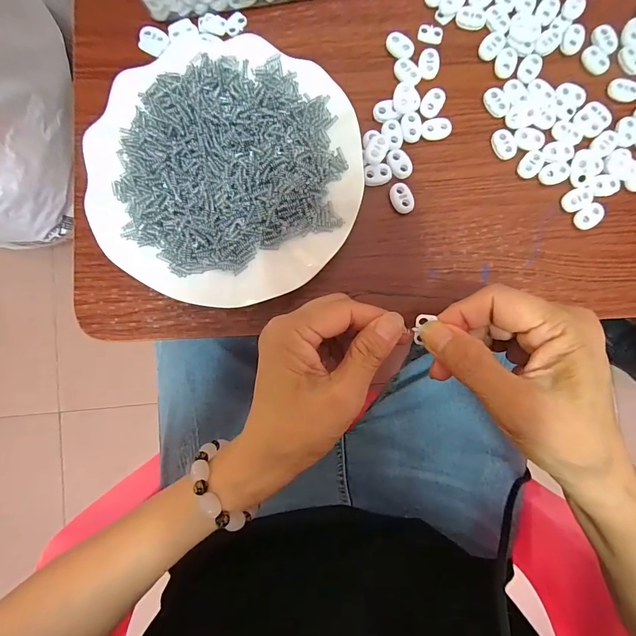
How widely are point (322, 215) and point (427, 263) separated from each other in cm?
8.7

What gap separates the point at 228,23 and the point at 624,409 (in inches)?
39.84

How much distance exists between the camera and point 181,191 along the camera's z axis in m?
0.256

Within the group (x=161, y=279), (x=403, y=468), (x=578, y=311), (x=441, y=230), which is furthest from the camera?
(x=403, y=468)

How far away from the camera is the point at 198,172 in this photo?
258 mm

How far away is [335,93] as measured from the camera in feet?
0.841

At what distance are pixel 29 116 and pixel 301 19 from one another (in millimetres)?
456

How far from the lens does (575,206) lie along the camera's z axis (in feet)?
0.889

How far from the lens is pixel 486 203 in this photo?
0.277 metres

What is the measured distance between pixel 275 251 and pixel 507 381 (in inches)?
6.59

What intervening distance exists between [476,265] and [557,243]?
0.211 ft

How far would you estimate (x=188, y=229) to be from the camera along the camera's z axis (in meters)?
0.251

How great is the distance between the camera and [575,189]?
0.900 feet

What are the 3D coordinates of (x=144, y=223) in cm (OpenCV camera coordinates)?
(-12.0, -6.5, 25.2)

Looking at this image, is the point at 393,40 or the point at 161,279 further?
the point at 393,40

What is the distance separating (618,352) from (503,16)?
740 mm

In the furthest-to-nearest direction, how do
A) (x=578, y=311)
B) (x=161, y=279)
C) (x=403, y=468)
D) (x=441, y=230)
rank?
(x=403, y=468) > (x=441, y=230) > (x=161, y=279) > (x=578, y=311)

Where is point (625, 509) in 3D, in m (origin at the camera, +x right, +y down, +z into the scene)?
(0.158, 0.098, 0.187)

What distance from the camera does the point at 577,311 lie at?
0.180m

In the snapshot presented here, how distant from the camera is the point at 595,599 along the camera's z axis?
0.292 m

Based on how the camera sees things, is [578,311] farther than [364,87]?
No

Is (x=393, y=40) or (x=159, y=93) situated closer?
(x=159, y=93)

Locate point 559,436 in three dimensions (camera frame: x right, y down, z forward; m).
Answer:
(0.115, 0.057, 0.173)
